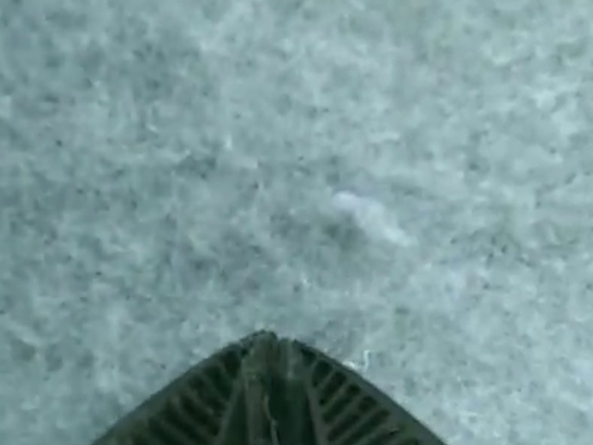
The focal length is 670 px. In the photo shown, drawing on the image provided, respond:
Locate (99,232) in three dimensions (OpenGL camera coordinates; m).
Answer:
(-0.034, -0.002, -0.118)

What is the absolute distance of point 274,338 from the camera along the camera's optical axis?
0.387 feet

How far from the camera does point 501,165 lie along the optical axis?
4.74 inches

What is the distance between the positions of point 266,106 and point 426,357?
0.174 ft

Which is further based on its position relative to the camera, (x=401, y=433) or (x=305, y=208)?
(x=305, y=208)

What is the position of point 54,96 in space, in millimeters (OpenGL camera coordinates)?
(-41, 22, -117)

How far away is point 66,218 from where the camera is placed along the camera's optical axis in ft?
0.386

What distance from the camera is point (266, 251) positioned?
0.119 m

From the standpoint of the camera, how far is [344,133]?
4.69 inches

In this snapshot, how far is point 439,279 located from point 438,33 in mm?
44

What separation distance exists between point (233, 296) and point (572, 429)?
6.7 cm

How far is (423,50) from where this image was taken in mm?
119

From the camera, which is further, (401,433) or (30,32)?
(30,32)

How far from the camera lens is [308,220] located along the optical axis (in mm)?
119

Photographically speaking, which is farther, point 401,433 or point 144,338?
point 144,338

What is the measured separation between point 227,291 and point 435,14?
6.1 centimetres

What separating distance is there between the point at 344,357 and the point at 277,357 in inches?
0.49

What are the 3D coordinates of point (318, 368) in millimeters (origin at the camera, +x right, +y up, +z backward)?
(4, -24, -110)

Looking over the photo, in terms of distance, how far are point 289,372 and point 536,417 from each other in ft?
0.157

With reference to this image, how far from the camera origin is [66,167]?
0.386 feet

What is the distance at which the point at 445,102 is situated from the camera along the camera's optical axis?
0.120 m
